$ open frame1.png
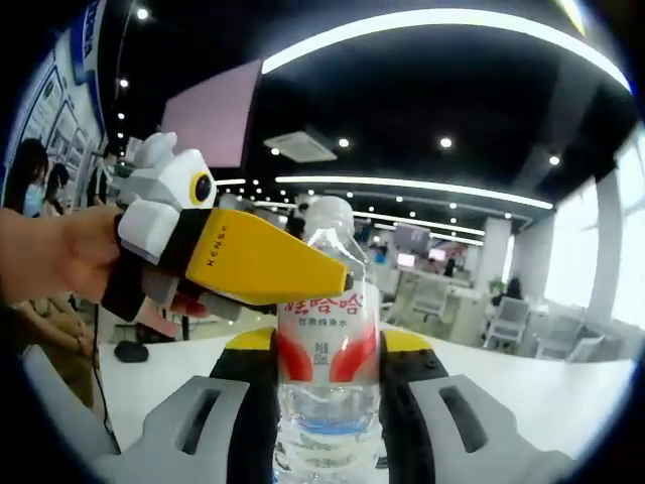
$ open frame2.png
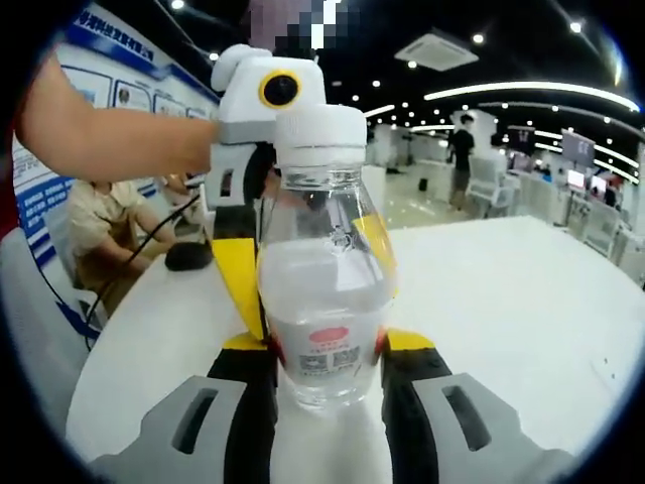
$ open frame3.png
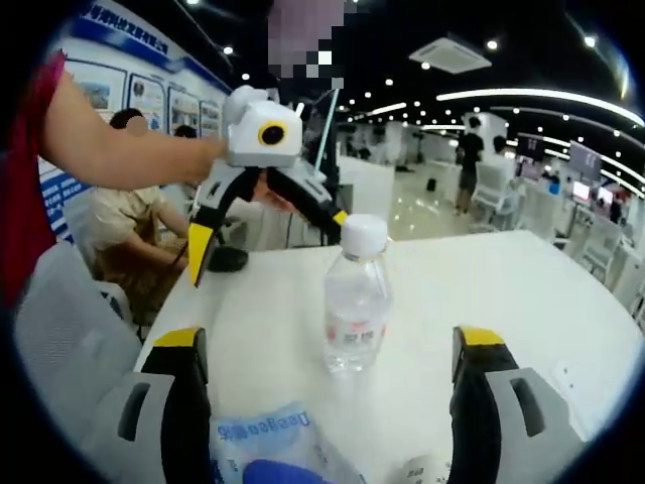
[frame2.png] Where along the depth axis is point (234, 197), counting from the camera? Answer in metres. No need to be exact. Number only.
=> 0.1
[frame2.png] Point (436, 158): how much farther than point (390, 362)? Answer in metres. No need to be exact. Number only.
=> 4.2
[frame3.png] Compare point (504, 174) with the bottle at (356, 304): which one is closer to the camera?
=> bottle at (356, 304)
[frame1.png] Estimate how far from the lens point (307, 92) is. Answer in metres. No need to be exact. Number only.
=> 2.4
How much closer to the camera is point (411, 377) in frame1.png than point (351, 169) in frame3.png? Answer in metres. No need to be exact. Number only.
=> 1.7
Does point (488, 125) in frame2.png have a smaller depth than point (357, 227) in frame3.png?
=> no
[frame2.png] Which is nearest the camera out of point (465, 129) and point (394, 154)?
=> point (465, 129)
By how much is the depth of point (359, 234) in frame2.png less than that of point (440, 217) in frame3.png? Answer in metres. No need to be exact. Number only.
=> 2.9
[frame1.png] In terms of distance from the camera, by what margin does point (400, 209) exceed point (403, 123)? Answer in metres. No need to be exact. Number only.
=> 2.8
